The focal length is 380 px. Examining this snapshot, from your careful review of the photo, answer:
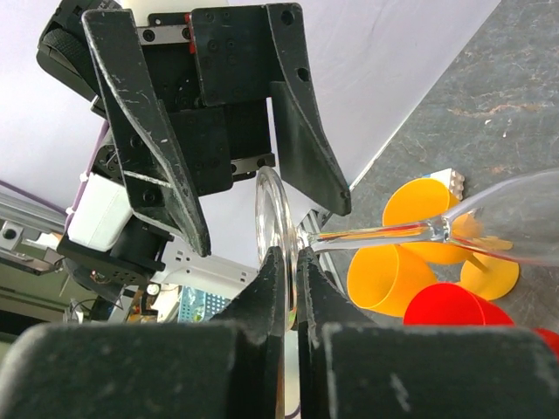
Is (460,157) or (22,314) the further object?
(22,314)

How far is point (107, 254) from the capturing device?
1.691 ft

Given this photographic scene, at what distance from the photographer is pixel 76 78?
0.907 feet

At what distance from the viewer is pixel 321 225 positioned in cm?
90.5

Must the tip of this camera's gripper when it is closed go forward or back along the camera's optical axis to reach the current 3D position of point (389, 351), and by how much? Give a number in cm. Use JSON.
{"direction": "back", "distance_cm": 11.7}

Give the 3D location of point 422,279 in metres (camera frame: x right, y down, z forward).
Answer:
(0.156, 0.076, 0.403)

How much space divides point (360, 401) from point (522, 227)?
6.76 inches

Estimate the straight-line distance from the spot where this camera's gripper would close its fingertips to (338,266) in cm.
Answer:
63.3

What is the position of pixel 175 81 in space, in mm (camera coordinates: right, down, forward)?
(-59, -73, 218)

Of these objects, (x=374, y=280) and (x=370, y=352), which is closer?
(x=370, y=352)

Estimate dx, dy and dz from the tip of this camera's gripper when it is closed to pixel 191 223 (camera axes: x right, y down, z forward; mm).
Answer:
(-41, -11, 8)

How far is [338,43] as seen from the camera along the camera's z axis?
2.430 feet

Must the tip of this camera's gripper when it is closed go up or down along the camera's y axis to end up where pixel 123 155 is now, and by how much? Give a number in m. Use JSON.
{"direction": "up", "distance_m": 0.045}

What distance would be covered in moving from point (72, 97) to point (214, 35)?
0.628 meters

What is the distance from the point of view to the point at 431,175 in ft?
1.937

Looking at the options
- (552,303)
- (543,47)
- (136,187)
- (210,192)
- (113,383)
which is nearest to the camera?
(113,383)

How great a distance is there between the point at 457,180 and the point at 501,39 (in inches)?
10.87

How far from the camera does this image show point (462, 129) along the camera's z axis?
0.619 m

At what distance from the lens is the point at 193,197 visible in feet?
0.518

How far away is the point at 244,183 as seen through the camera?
881mm

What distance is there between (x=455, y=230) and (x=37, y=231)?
90.6cm

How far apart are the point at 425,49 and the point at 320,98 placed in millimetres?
240

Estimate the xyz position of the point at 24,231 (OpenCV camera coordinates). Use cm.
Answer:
(-54.8, 4.8, 83.4)

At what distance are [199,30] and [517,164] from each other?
478mm

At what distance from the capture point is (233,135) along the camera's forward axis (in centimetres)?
23.7

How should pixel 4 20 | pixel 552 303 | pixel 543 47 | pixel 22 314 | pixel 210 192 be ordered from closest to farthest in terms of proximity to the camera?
pixel 210 192
pixel 552 303
pixel 543 47
pixel 4 20
pixel 22 314
